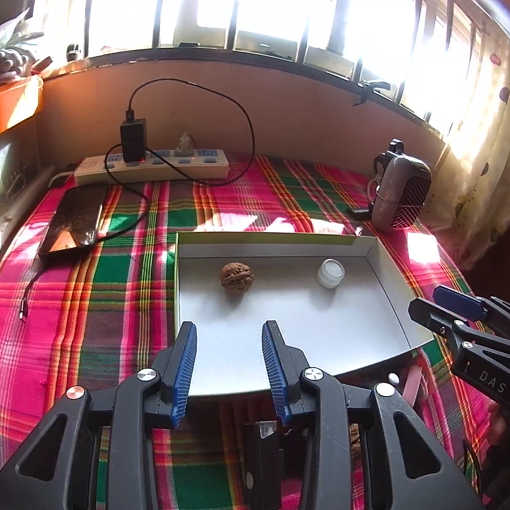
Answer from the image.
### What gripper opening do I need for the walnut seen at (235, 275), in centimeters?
Approx. 3.0 centimeters.

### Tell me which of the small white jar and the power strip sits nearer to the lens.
The small white jar.

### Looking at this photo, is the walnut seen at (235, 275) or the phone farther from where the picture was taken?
The phone.

